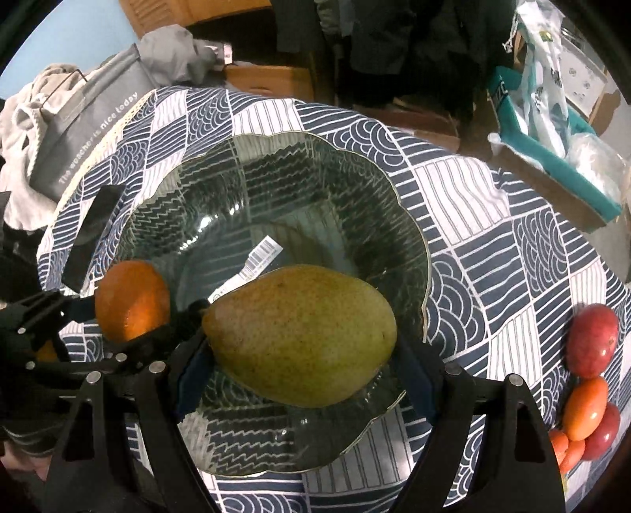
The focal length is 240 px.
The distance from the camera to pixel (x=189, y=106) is 278mm.
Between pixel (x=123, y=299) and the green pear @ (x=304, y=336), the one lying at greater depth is pixel (x=123, y=299).
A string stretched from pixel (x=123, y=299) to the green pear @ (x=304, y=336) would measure 119mm.
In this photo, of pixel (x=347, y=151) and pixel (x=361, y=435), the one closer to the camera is pixel (x=361, y=435).
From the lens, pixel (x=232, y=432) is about 143mm away.
